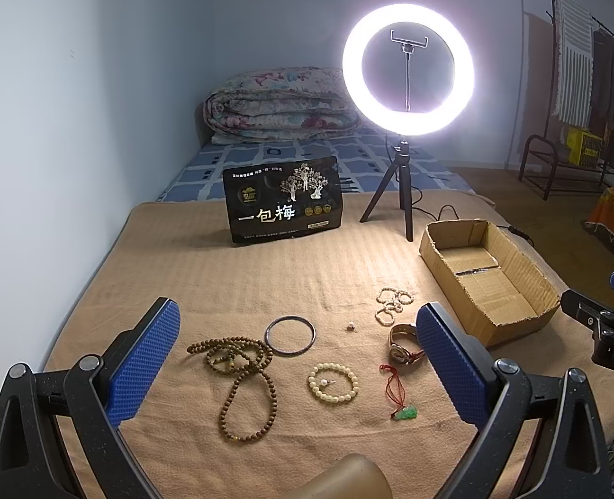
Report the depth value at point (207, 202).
0.722 m
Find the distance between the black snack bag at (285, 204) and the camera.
0.573 m
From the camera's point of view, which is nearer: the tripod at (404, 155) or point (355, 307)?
point (355, 307)
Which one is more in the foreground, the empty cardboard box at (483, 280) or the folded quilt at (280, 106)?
the empty cardboard box
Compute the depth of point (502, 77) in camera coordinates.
1.500 m
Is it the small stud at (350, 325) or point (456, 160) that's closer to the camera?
the small stud at (350, 325)
